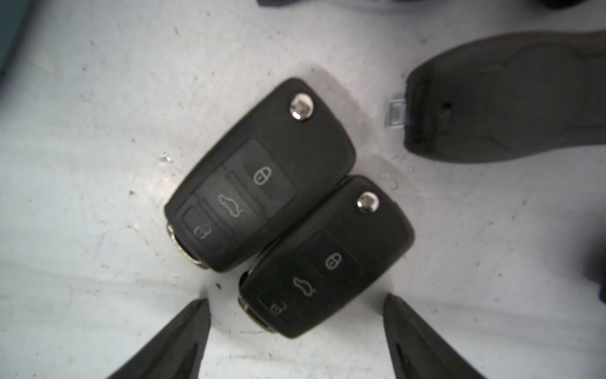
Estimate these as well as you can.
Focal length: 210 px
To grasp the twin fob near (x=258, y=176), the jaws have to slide left.
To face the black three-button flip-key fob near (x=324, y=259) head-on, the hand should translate 0.9 cm to the right and 3.6 cm up.
